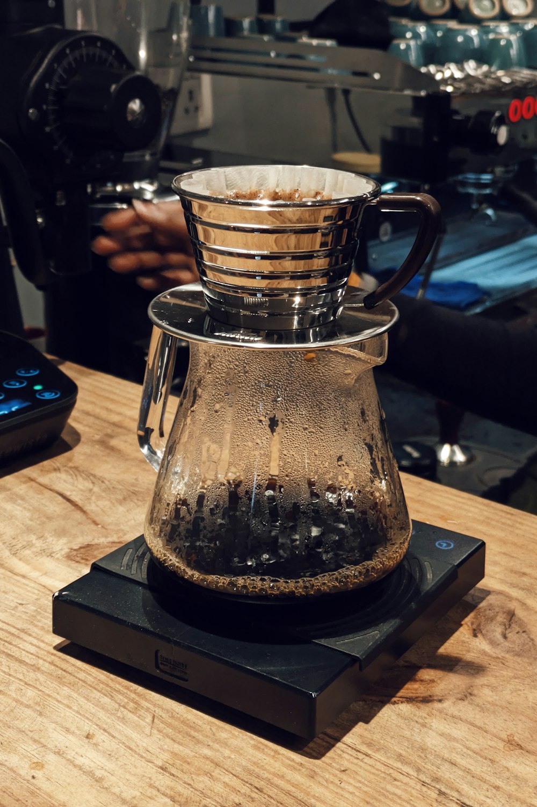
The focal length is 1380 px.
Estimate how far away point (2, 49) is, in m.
1.035
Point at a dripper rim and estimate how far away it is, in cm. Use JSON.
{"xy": [334, 333], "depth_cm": 64.9}
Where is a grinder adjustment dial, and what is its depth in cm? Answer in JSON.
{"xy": [90, 101], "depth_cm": 100.8}
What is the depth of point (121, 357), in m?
1.217
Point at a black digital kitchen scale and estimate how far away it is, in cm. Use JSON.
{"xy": [265, 634], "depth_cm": 66.8}
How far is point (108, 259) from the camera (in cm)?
119.5
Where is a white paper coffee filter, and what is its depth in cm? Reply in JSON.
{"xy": [275, 181], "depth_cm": 69.1}
